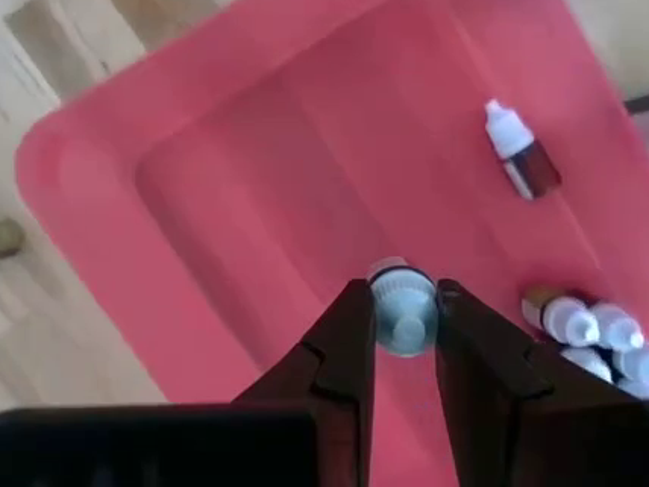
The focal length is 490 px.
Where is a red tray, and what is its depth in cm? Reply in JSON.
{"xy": [272, 160], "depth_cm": 22.7}
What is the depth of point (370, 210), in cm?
23.2
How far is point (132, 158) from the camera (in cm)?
21.9
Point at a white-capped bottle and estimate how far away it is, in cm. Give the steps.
Pixel: (622, 337)
Endpoints: (612, 303), (624, 350)
Size in pixels = √((624 − 612)² + (350 − 303)²) = 49 px
Actual size ≈ 2.1 cm
Depth = focal length × actual size / size in pixels = 490 × 2.1 / 49 = 21.0 cm
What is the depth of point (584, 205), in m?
0.23
